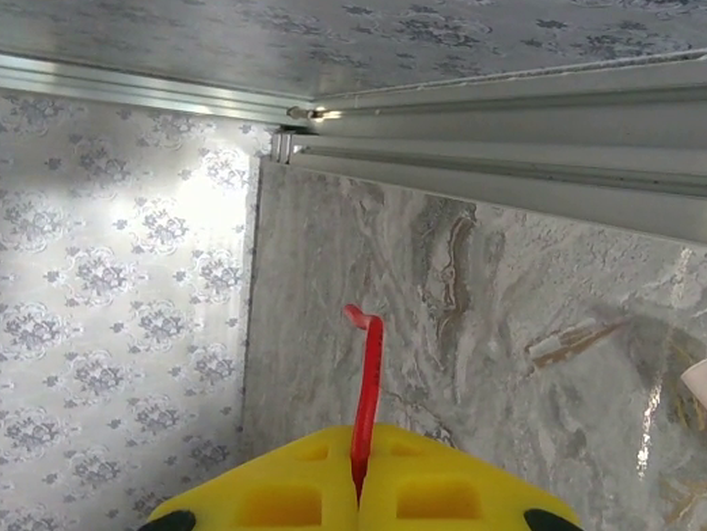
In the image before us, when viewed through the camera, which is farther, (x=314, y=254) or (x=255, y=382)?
(x=255, y=382)

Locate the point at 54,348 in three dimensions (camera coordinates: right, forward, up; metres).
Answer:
(-0.320, 0.566, -0.089)

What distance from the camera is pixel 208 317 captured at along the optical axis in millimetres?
636

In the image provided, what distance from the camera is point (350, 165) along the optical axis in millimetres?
421

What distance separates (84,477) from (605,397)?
600 millimetres

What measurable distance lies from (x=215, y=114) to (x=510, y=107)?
36.3 cm

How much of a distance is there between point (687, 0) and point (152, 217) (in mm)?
529

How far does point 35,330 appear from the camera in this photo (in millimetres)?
554

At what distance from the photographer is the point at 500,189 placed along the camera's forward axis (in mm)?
277

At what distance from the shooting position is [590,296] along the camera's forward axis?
0.22 m

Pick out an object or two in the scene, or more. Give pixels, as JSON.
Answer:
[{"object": "cables", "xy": [369, 380]}]

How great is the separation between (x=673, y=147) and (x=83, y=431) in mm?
625

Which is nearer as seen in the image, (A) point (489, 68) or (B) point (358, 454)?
(B) point (358, 454)

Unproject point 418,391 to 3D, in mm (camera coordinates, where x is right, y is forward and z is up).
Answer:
(41, 333, -79)

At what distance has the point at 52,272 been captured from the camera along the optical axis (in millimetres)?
549

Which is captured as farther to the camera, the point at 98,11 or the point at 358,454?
the point at 98,11

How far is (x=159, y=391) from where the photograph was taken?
2.063 ft

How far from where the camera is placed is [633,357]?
20.7cm
